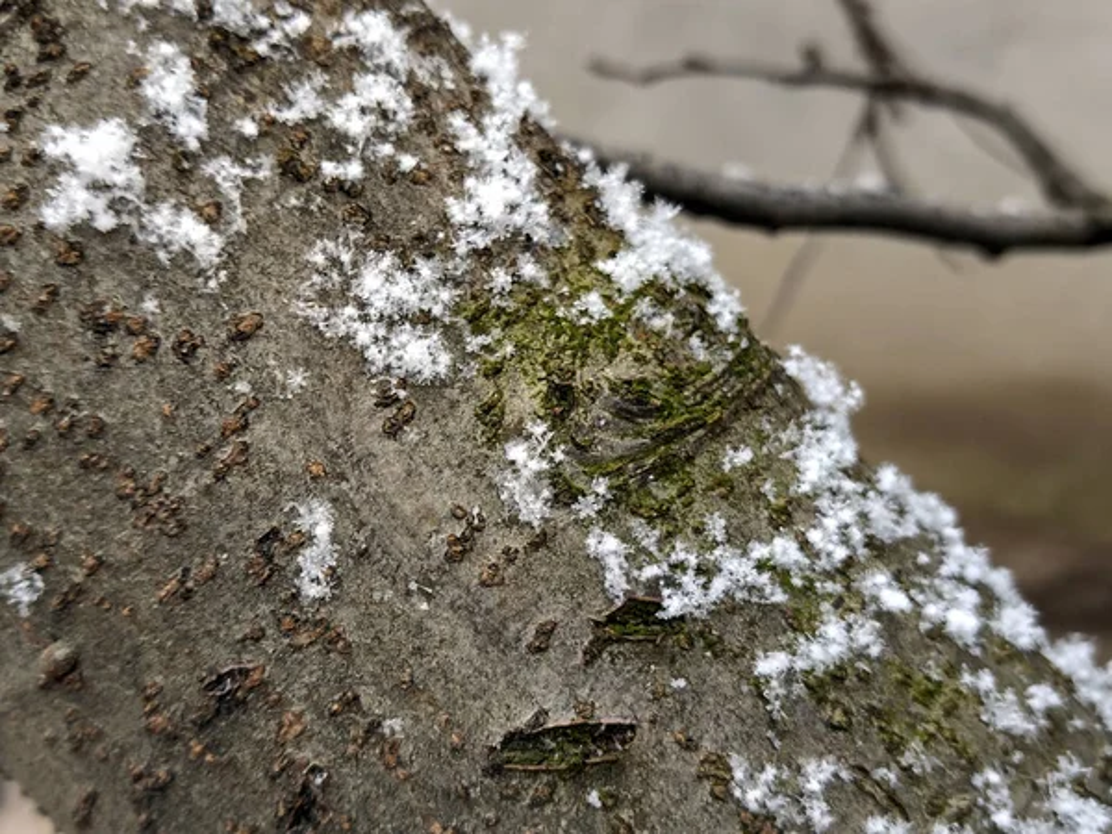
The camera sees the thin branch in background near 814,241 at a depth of 32.8 centimetres.
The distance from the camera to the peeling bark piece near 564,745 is 13.1 centimetres.
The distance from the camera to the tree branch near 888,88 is 28.7 centimetres.
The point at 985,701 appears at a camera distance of 14.1 centimetres.
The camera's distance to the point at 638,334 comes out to 13.8 centimetres.
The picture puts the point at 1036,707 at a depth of 14.4 centimetres.
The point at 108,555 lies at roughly 12.9 centimetres from the camera.
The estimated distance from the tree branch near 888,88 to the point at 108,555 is 21.1 centimetres.
